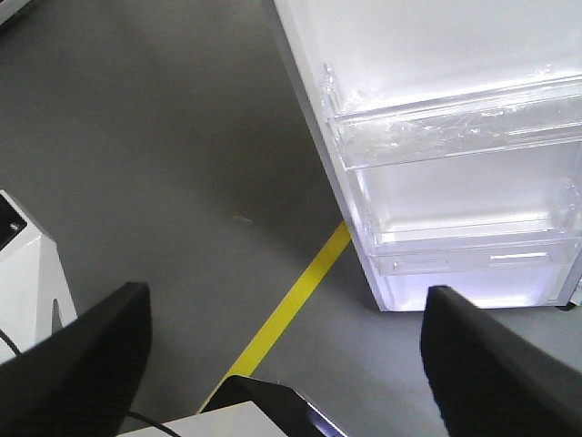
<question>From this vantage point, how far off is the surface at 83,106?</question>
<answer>6.4 feet</answer>
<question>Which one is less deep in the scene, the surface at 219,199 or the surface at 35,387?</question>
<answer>the surface at 35,387</answer>
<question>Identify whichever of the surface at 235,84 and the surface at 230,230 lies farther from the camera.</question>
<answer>the surface at 235,84</answer>
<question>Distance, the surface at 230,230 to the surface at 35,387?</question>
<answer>4.2 feet</answer>
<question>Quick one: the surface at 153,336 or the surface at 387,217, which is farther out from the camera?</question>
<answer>the surface at 153,336</answer>
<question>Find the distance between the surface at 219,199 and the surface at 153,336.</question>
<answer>1.5 feet</answer>
